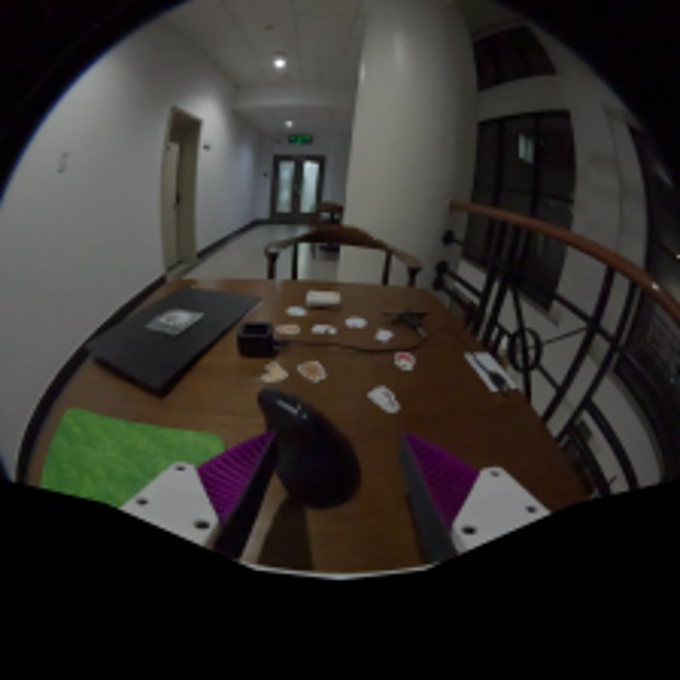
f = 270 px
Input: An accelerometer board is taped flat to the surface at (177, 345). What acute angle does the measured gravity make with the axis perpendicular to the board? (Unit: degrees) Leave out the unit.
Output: 2
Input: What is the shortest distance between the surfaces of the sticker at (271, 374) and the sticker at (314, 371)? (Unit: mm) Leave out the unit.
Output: 14
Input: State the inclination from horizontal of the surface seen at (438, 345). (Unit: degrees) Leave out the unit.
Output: 0
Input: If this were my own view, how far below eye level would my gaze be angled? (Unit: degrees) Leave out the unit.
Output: 31
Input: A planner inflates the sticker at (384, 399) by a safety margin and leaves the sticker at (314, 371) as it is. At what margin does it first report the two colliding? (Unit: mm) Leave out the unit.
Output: 60
